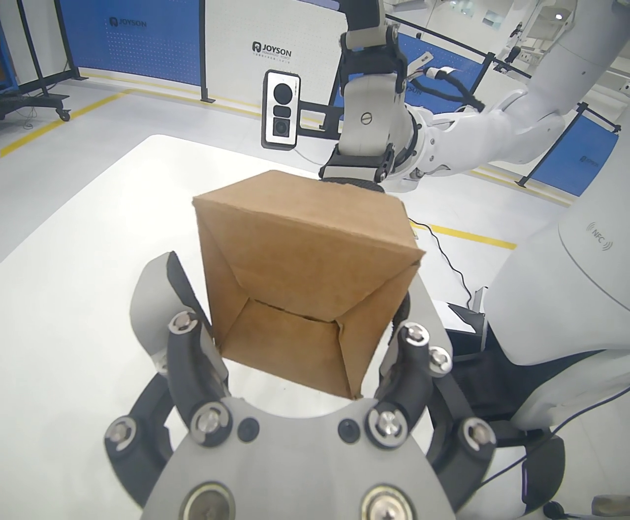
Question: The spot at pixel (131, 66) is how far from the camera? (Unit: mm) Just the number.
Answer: 2434

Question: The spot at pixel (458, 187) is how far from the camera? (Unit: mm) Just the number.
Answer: 2583

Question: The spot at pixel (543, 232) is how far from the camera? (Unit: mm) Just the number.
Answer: 332

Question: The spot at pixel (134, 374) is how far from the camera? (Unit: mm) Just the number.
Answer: 246

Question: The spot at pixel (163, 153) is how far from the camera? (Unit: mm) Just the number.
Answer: 559

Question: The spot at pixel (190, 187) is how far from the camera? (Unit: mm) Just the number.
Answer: 495

